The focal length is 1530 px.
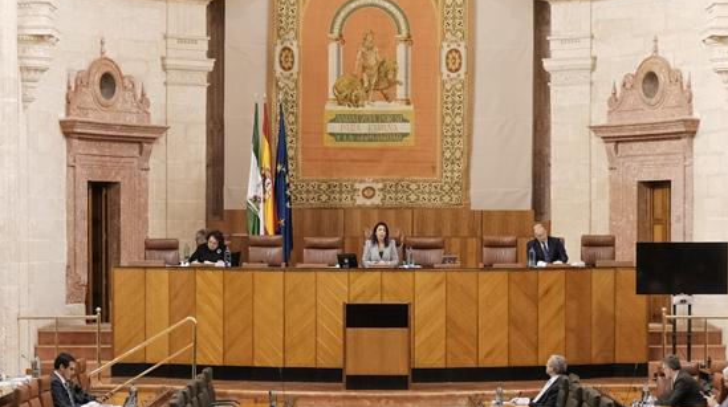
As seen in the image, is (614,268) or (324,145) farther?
(324,145)

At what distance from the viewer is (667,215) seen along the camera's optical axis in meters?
20.9

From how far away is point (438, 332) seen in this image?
17.7 metres

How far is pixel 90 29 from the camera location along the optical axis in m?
21.0

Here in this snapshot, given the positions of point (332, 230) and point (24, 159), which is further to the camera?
point (332, 230)

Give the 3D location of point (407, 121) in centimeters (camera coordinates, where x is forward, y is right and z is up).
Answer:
(2318, 67, 124)

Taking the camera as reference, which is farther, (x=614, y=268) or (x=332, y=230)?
(x=332, y=230)

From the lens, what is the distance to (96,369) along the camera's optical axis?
1794 centimetres

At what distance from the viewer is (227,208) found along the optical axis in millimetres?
22727

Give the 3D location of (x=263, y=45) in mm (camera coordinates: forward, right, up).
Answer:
(23110, -1509, 2368)

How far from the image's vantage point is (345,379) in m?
17.6

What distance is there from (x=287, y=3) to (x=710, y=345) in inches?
332

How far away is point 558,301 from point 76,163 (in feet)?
22.3

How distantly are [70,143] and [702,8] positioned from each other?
28.1 ft

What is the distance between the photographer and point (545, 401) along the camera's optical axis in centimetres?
1433

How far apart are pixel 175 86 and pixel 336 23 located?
280 cm

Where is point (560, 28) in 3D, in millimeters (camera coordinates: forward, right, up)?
(22250, 2863, 2549)

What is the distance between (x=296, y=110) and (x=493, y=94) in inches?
118

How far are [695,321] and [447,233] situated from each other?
470 cm

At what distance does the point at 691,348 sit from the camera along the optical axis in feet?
61.4

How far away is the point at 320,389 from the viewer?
57.7 ft
